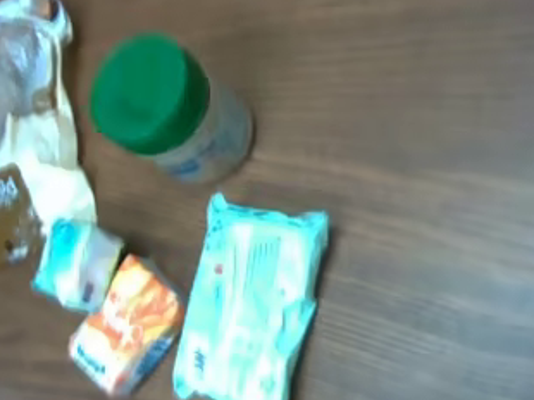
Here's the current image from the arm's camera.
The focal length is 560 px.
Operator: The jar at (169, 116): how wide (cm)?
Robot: 5.8
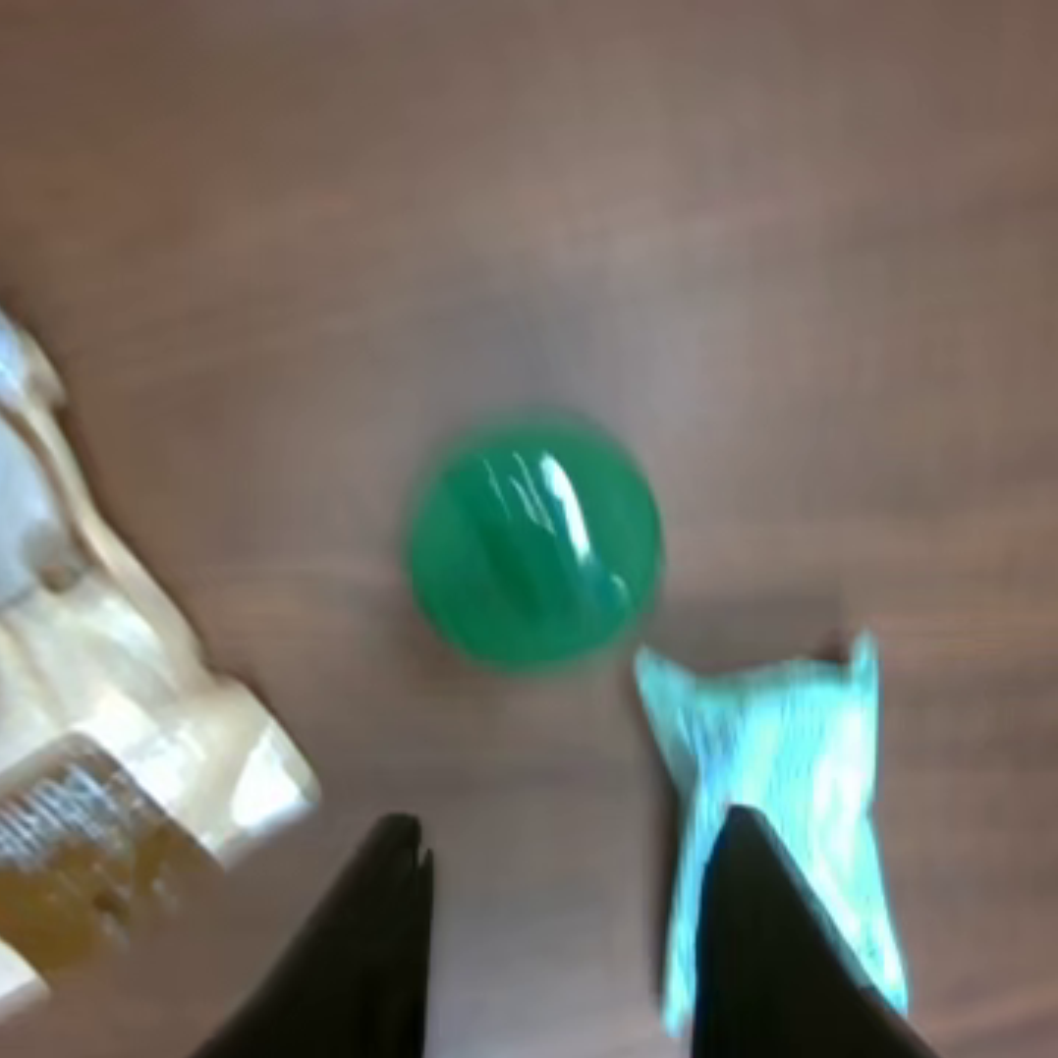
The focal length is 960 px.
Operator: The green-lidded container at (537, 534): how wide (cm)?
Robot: 6.2
